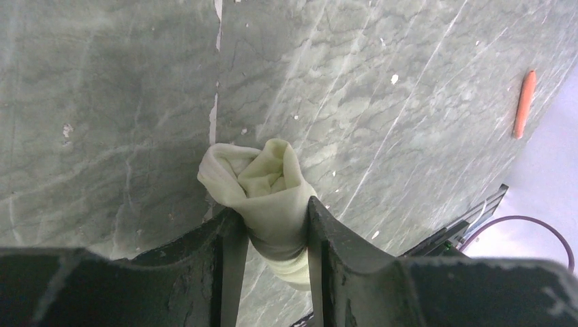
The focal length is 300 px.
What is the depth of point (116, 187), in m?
0.11
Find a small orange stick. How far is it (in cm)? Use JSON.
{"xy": [528, 85], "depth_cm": 33.1}
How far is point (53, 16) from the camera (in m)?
0.07
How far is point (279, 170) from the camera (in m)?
0.13
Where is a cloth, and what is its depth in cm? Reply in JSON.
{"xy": [251, 178], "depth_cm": 12.6}
